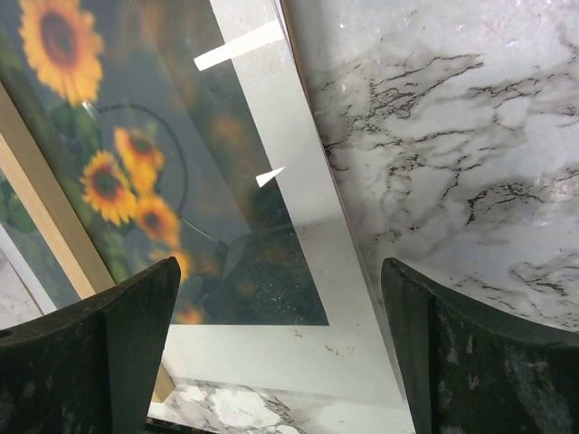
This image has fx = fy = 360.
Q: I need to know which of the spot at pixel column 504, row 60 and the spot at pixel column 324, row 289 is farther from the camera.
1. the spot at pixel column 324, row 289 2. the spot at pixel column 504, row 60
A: 1
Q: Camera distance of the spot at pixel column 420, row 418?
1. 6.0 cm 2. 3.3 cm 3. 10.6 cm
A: 3
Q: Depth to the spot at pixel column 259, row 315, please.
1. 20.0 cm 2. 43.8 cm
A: 1
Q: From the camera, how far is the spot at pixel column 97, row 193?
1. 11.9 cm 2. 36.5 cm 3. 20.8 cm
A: 3
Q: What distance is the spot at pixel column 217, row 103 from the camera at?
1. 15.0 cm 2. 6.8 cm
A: 1
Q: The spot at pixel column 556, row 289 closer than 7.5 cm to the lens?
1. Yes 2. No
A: 2
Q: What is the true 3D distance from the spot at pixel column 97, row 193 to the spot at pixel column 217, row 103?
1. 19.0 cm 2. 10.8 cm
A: 2
